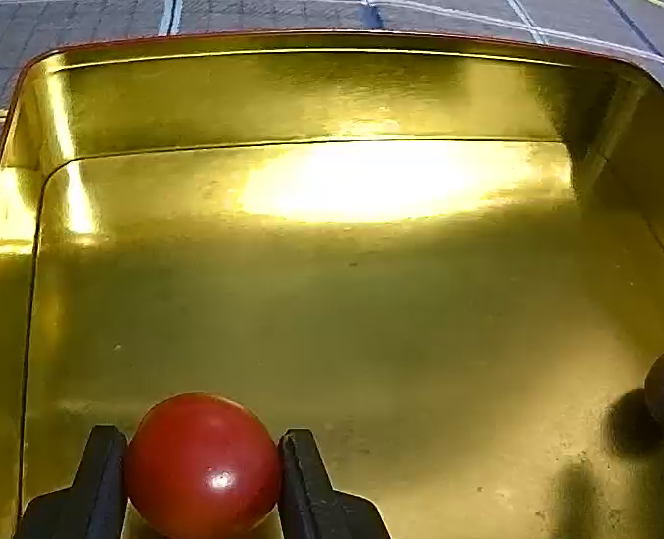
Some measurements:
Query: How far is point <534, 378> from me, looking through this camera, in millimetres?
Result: 179 mm
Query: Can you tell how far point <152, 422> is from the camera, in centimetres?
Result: 11 cm
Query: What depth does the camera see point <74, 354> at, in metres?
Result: 0.16 m
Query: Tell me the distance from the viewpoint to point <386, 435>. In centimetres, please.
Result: 16 cm
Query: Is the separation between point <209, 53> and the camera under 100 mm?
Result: No
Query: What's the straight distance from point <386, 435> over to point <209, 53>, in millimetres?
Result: 127 mm
